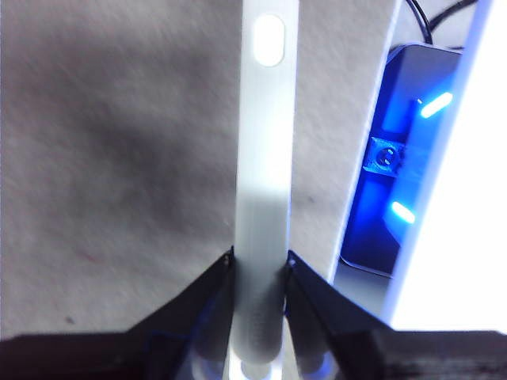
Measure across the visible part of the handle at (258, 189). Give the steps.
Actual size ≈ 1.7 cm
Opposite edges: (237, 188), (290, 191)
Size in pixels = sqrt((290 - 237)^2 + (191 - 188)^2) = 53 px
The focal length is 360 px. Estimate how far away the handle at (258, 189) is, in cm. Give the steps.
Distance from the camera = focal length * actual size / size in pixels = 360 * 1.7 / 53 = 11.5 cm
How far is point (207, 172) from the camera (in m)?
0.22
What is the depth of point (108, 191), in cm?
22.4
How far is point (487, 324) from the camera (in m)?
0.21
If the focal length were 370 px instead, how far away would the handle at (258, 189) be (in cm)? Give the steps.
Distance from the camera = focal length * actual size / size in pixels = 370 * 1.7 / 53 = 11.9 cm
